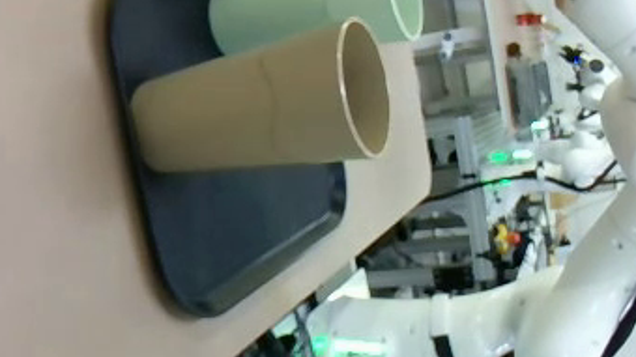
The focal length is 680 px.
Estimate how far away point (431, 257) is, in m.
2.712
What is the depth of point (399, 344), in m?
0.976
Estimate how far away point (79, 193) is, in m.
0.392
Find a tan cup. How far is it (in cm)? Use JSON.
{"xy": [300, 101], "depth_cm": 37.5}
